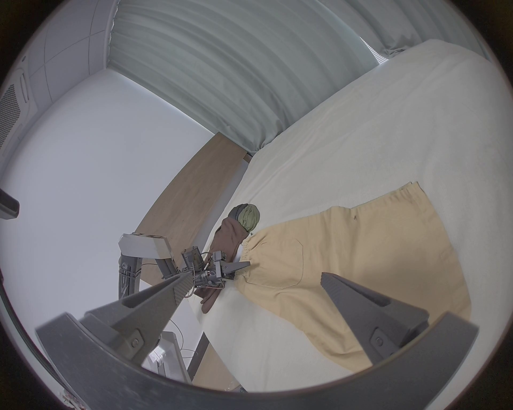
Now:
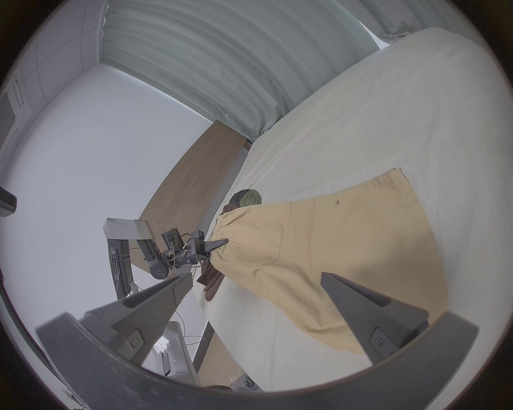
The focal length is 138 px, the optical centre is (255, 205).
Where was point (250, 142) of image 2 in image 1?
[250, 155]
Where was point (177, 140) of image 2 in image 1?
[179, 151]
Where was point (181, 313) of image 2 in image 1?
[177, 323]
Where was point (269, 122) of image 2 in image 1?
[270, 136]
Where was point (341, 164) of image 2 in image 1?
[338, 185]
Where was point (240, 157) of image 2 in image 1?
[240, 170]
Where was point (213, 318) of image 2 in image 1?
[210, 330]
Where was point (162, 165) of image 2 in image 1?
[162, 175]
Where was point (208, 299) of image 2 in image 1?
[204, 311]
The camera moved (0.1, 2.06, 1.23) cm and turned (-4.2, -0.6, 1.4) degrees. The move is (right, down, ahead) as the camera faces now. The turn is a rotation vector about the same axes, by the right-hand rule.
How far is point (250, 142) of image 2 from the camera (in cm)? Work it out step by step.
Match in image 1: (250, 155)
Lens distortion: small
Corrected for the turn = (250, 155) rotated by (4.2, 0.6, -1.4) degrees = (250, 143)
Shift in y = 143 - 142 = 1 px, too small to triangulate
Estimated depth: about 144.6 cm
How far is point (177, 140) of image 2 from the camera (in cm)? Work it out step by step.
Match in image 1: (179, 151)
Lens distortion: too large to triangulate
Estimated depth: about 109.1 cm
